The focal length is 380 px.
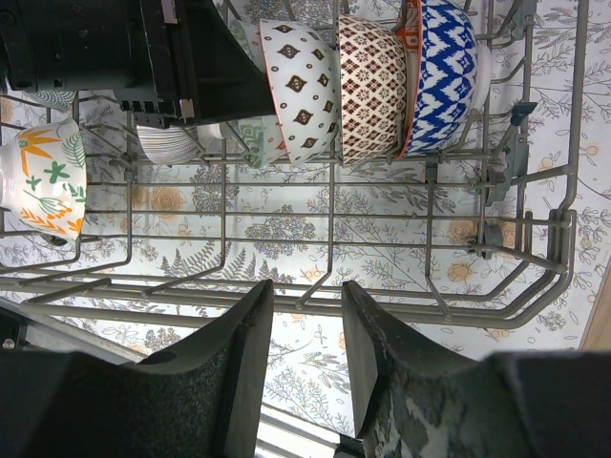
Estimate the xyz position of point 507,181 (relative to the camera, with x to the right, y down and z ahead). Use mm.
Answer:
(155, -41, 291)

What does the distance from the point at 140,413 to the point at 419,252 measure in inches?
13.74

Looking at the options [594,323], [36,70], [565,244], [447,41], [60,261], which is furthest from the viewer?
[60,261]

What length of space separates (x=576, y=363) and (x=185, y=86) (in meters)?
0.21

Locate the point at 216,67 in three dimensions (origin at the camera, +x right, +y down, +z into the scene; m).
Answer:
(-0.056, -0.101, 0.225)

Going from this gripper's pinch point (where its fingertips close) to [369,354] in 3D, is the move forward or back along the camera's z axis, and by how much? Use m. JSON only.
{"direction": "back", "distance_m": 0.072}

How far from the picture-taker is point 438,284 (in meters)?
0.36

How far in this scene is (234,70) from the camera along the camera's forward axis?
0.23 m

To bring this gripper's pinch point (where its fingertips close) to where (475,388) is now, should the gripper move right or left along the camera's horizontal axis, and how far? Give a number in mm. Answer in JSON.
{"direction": "right", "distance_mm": 17}

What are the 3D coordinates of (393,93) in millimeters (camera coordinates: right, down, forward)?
(57, -95, 253)

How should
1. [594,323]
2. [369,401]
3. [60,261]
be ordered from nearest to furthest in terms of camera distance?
[369,401] → [594,323] → [60,261]

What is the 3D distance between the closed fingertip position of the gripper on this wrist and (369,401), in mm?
75

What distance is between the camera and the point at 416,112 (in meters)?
0.23

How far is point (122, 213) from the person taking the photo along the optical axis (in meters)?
0.43

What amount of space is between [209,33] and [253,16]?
0.21 meters

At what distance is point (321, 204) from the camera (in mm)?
386

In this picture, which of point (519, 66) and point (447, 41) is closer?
point (447, 41)

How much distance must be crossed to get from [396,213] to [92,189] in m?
0.36

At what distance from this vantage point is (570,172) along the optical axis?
19.8 centimetres

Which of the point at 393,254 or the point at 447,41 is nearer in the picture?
the point at 447,41

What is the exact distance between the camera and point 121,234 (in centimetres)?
43.9

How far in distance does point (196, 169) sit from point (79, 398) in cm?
40.6

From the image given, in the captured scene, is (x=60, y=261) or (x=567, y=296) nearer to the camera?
(x=567, y=296)

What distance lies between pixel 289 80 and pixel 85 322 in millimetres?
393

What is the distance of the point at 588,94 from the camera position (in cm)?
33.1

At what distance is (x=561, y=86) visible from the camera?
0.34 metres

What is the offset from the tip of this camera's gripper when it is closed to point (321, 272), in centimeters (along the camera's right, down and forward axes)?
(1.3, 2.2, 24.0)
